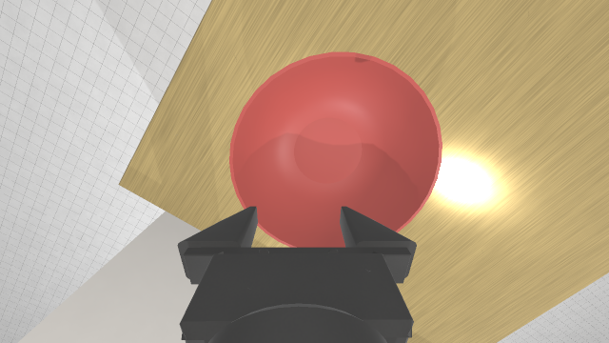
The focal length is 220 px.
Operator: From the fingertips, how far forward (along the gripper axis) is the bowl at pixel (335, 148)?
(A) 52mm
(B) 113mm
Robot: (B)
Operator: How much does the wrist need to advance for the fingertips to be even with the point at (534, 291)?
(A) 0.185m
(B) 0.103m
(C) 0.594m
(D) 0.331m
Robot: (B)
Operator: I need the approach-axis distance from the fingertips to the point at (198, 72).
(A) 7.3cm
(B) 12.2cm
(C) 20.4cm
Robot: (B)
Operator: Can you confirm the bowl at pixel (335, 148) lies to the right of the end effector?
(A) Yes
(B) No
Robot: (A)
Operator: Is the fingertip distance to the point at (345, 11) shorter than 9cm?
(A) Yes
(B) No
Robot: (B)
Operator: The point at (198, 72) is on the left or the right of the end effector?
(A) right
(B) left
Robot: (B)
